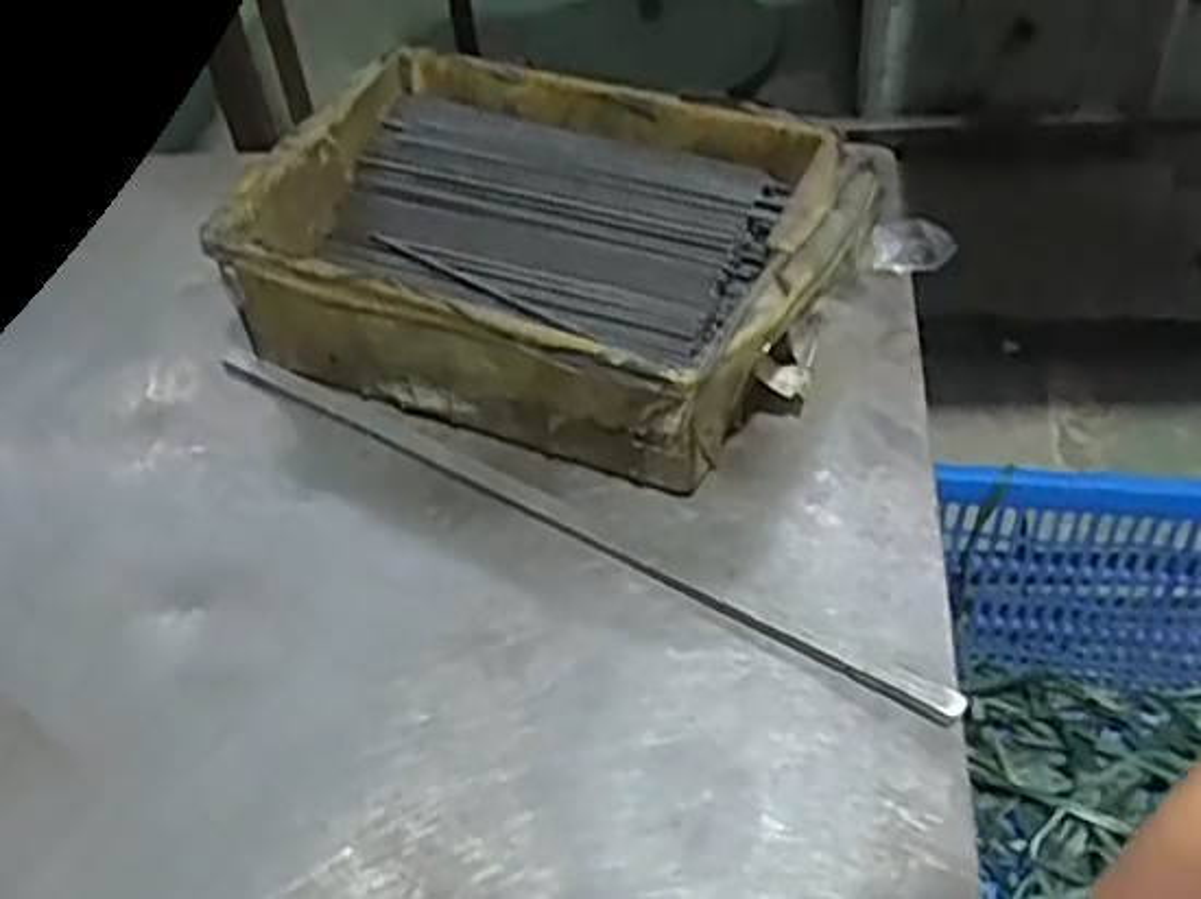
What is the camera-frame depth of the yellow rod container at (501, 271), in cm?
57.4
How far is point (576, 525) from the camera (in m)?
0.52
